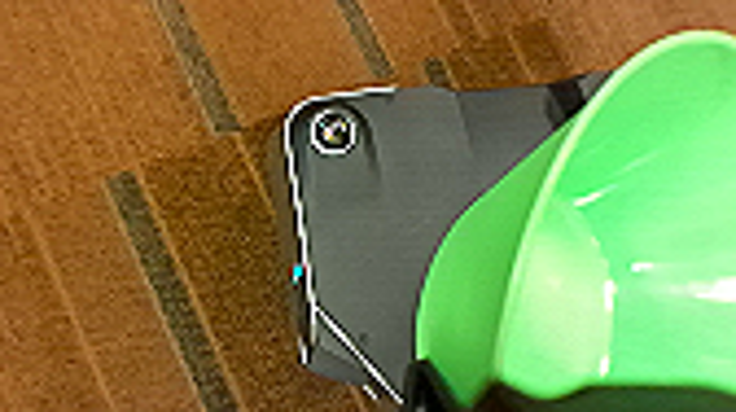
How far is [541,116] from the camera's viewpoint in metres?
0.567

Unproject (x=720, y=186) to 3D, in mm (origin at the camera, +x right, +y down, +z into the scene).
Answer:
(140, -8, 158)

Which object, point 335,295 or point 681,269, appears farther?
point 335,295

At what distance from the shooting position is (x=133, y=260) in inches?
26.46

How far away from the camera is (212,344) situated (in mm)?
676

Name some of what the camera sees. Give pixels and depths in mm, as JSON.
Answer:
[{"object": "brown wood-pattern floor", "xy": [120, 177], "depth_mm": 688}, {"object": "bright green bowl", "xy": [615, 243], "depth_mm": 174}]

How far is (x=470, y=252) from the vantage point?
158mm

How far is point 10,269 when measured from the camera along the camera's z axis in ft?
2.088

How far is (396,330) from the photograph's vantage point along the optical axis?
1.450 ft

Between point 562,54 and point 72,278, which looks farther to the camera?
point 562,54

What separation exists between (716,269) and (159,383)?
0.739 m

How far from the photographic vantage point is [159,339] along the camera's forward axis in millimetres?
662

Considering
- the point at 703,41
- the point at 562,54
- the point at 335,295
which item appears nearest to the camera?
the point at 703,41

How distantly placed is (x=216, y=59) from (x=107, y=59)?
0.615 feet

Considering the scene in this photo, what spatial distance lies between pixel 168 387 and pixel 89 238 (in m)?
0.281

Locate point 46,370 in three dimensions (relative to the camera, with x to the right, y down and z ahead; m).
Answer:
(-0.508, 0.259, 0.626)

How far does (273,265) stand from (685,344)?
629 mm

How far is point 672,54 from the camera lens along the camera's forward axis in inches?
5.63
